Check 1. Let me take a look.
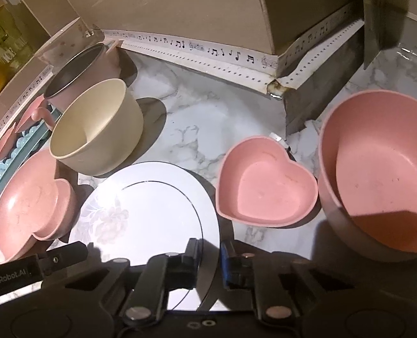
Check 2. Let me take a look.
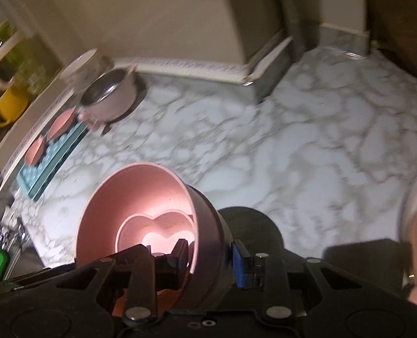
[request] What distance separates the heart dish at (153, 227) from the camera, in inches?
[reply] 7.0 inches
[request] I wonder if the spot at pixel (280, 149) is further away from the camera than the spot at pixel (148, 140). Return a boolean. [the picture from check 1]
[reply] false
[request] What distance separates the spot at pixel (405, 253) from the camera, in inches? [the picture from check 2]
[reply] 7.5 inches
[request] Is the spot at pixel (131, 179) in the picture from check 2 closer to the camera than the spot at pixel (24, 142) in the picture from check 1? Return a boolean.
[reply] true
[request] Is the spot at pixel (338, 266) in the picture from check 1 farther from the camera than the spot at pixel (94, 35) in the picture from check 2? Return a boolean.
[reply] false
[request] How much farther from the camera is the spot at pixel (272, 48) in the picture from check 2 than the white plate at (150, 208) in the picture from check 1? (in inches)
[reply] 7.3 inches
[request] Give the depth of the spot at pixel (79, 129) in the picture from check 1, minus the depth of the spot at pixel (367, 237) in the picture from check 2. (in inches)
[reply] 2.1 inches
